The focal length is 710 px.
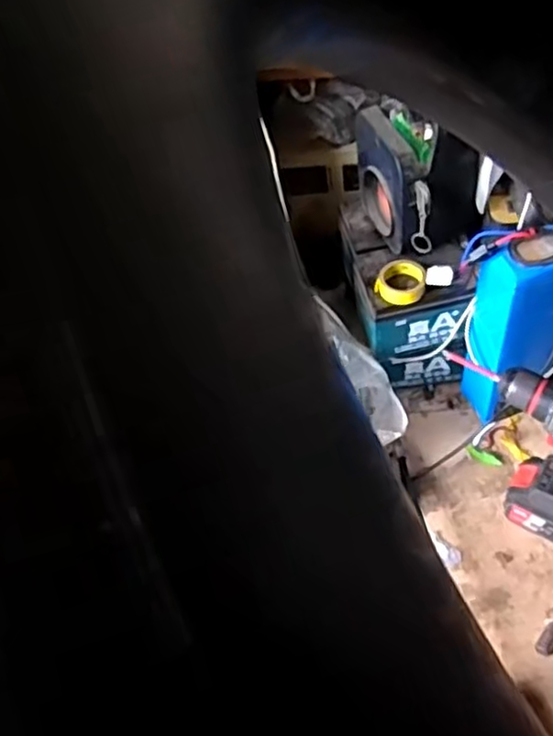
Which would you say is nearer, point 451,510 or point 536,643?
point 536,643

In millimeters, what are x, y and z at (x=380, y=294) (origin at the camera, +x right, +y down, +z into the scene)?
(127, -85, 846)

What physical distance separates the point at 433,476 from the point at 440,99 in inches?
26.78

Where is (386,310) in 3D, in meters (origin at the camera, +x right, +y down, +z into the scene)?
(0.135, -0.067, 0.845)

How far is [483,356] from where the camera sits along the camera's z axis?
0.867 m

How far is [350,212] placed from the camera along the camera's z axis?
95.8 cm

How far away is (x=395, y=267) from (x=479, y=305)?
0.111 m

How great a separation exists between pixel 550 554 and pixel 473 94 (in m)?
0.676

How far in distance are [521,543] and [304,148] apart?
577 mm

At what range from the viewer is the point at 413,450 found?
3.070 feet

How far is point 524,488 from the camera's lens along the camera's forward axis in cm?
80.9

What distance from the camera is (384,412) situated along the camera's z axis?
0.917 metres

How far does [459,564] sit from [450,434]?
184 millimetres

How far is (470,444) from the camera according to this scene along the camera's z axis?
0.924 meters

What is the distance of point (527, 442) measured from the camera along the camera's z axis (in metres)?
0.933

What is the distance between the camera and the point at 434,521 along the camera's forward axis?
0.875 metres

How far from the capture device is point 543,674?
748 mm

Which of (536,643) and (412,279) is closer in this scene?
(536,643)

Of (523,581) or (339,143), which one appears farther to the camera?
(339,143)

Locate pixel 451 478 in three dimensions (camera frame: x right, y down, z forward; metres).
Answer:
(0.234, 0.147, 0.906)

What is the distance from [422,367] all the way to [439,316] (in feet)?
0.351
